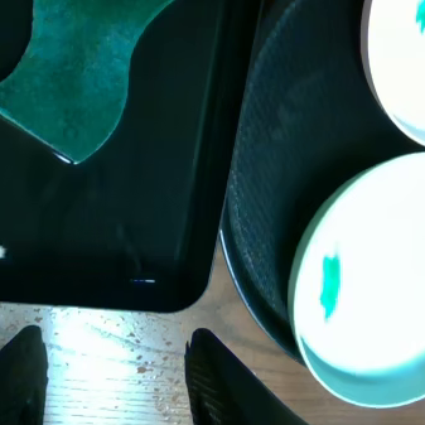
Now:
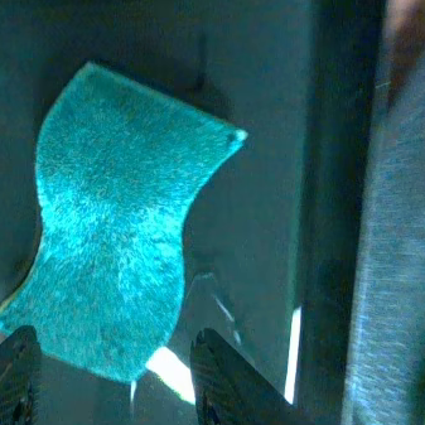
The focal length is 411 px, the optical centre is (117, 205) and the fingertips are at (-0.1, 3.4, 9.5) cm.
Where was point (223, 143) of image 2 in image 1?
out of view
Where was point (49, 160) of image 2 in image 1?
out of view
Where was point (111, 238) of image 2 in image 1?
[82, 42]
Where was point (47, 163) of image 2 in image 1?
out of view
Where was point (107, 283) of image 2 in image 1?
[75, 76]
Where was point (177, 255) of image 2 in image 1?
[125, 71]
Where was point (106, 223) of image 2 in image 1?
[81, 32]
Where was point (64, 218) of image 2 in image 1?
[50, 26]
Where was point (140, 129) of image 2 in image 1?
out of view
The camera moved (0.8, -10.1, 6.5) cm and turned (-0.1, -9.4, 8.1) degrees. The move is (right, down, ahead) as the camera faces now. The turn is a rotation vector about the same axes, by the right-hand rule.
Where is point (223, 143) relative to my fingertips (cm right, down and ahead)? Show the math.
Match in image 1: out of view, so can't triangulate
Depth: about 15.3 cm
Right of the camera = (x - centre x) * depth / focal length = (223 - 117) * 15.3 / 411 = 3.9 cm
Down from the camera = (y - centre y) * depth / focal length = (143 - 205) * 15.3 / 411 = -2.3 cm
From the fingertips = (right, down, depth) - fingertips = (3.9, -2.3, 15.3) - (-0.1, 3.4, 9.5) = (4.0, -5.7, 5.8) cm
Would the fingertips close on that exact spot? no
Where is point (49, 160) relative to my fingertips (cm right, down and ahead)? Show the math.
Match in image 1: out of view, so can't triangulate
Depth: about 15.6 cm
Right of the camera = (x - centre x) * depth / focal length = (49 - 117) * 15.6 / 411 = -2.6 cm
Down from the camera = (y - centre y) * depth / focal length = (160 - 205) * 15.6 / 411 = -1.7 cm
From the fingertips = (right, down, depth) - fingertips = (-2.6, -1.7, 15.6) - (-0.1, 3.4, 9.5) = (-2.5, -5.1, 6.1) cm
Would the fingertips close on that exact spot? no
